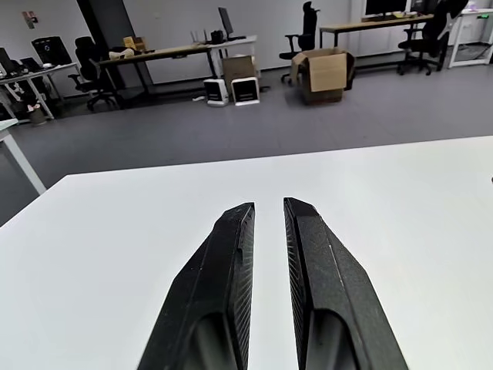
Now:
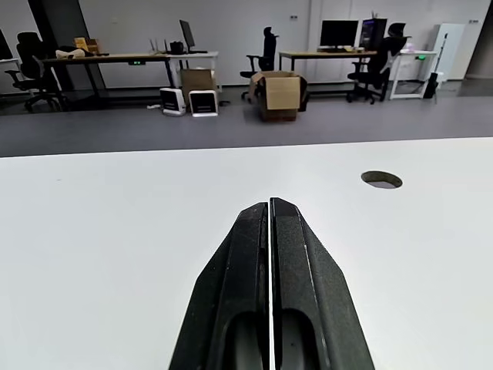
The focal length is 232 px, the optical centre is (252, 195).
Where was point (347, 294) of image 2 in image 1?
on the gripper
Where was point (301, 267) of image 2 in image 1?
on the gripper
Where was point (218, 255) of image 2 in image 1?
on the gripper
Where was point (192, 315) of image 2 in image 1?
on the gripper
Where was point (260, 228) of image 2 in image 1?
on the gripper
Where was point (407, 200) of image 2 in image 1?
out of view
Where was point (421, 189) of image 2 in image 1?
out of view
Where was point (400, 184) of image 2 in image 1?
out of view
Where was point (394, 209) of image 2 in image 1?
out of view
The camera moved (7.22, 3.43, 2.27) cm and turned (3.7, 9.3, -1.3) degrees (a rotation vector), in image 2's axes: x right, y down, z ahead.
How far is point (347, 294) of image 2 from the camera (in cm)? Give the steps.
Same point in image 1: it moves with the camera, so can't triangulate
Depth: about 6.0 cm
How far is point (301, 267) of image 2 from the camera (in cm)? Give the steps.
Same point in image 1: it moves with the camera, so can't triangulate
Depth: about 6.2 cm
